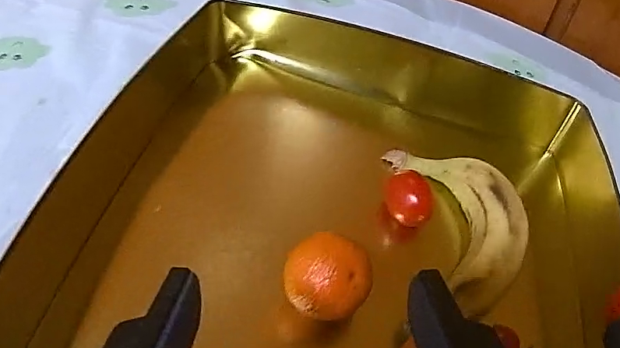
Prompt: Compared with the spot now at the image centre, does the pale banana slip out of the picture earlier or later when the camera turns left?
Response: Earlier

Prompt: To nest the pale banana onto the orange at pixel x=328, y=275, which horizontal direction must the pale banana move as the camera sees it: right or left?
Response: Left

